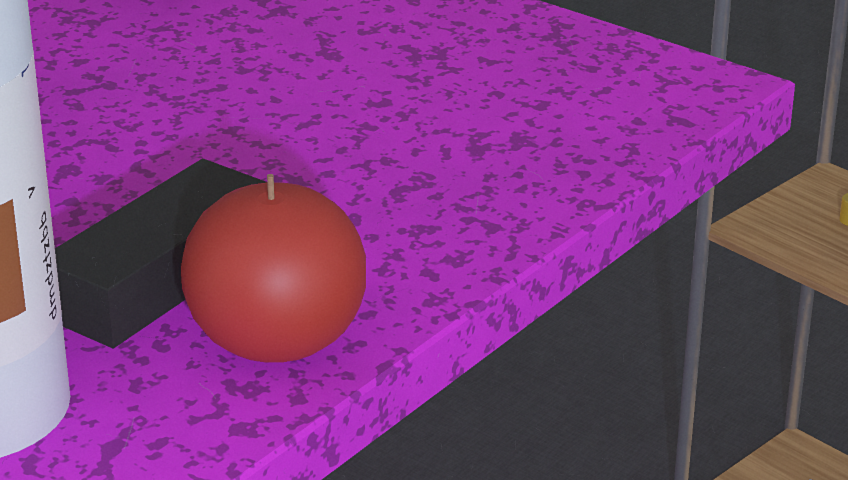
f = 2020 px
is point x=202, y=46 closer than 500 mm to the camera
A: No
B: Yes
A
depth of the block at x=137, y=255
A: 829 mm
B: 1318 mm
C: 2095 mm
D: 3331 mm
A
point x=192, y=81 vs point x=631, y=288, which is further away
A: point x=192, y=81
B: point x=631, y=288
B
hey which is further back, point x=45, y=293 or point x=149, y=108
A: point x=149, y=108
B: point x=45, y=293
A
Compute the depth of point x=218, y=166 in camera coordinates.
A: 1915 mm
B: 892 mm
B
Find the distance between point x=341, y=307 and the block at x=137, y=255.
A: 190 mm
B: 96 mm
B
